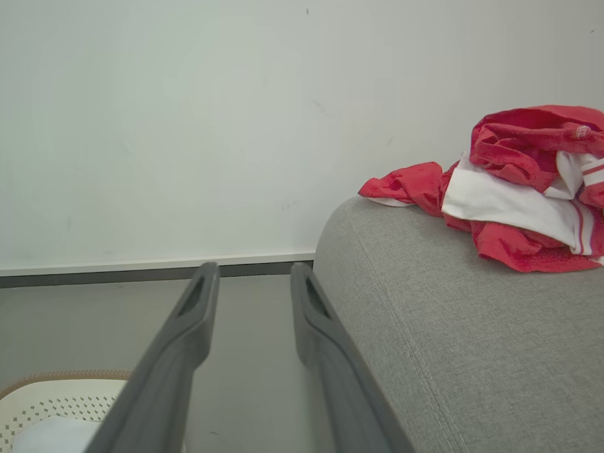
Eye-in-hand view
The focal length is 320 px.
Point <206, 137> lies at roughly 68.4cm from the camera.
From where the picture was taken, point <229, 70> is about 62.9cm away.
Between point <116, 91> and point <448, 228>, the greater distance from the camera belongs to point <116, 91>.
As for point <24, 171> and point <49, 440>, the farther away is point <24, 171>.
The camera sees point <87, 328> at a depth of 68.2cm.
